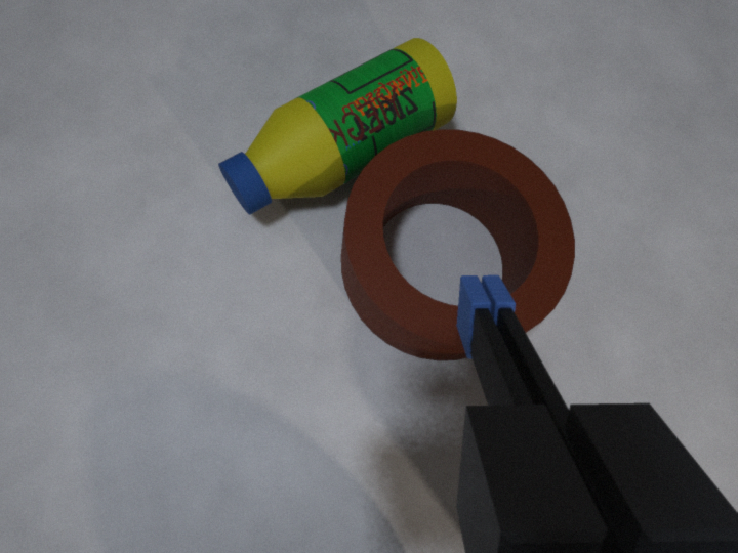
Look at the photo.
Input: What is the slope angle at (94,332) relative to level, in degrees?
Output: 0
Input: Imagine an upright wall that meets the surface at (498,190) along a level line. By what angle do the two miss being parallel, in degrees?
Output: 0
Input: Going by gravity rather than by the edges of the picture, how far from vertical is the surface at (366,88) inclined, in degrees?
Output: 89
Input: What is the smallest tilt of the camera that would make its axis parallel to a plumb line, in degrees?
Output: 19
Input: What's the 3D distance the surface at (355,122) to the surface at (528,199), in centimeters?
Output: 9
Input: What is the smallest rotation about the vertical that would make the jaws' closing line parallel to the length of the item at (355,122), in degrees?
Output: 35
